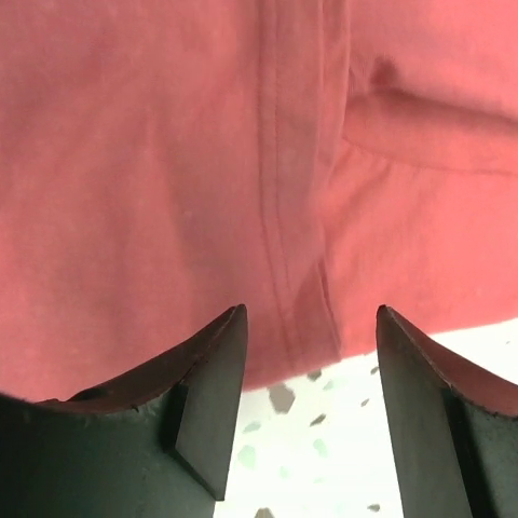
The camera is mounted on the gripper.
(1) Q: how far are the fingertips from the red cloth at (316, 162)? Give it in cm. Just the number.
Solution: 6.7
